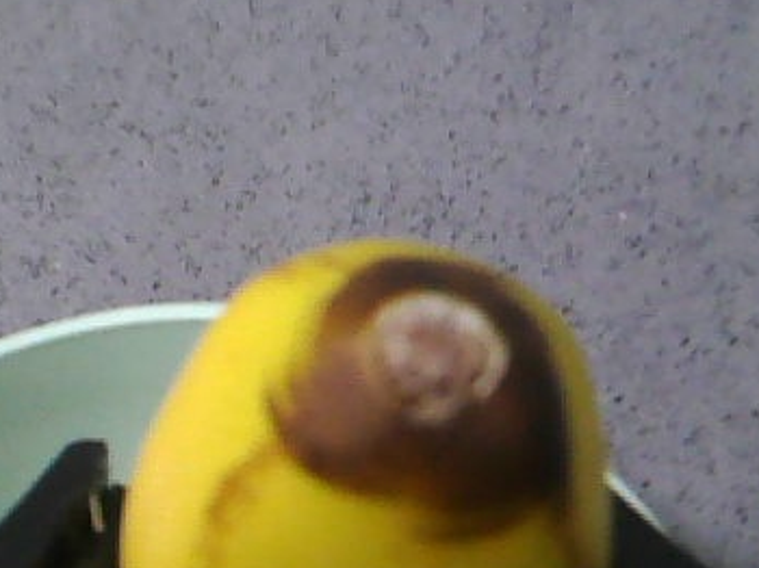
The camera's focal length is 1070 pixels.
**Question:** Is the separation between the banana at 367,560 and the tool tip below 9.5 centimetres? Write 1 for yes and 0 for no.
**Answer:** 1

